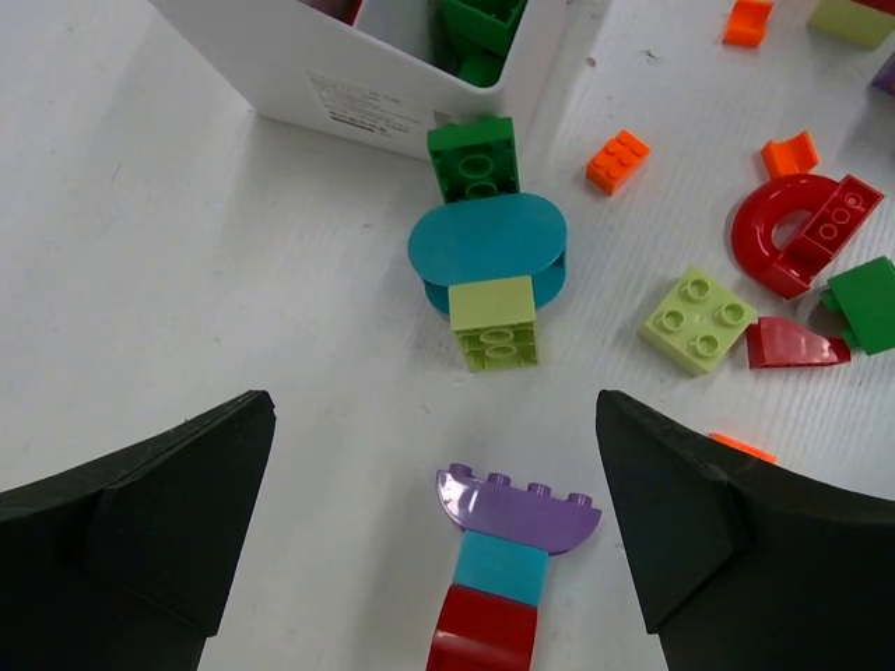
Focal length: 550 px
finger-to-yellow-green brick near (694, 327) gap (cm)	12
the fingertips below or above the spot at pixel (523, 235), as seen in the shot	below
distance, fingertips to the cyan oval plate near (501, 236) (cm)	9
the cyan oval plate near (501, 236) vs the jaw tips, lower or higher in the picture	higher
